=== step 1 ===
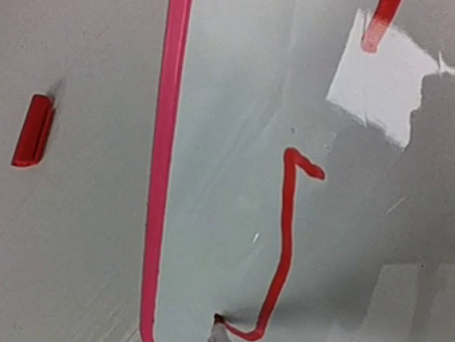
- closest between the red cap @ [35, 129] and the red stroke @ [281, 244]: red stroke
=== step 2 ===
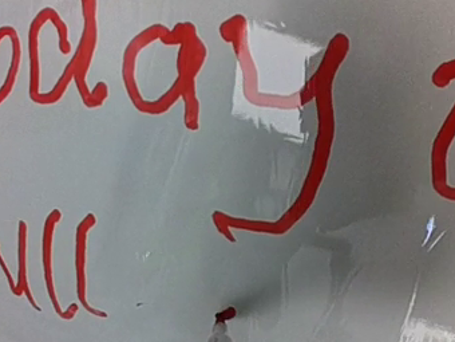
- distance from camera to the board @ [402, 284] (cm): 12.2
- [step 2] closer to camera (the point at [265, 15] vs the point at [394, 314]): point at [265, 15]
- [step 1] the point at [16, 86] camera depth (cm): 26.8
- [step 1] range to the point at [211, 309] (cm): 14.6
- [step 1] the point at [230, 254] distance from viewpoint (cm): 13.2
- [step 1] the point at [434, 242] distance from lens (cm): 9.9
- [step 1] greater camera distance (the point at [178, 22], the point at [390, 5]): point at [178, 22]
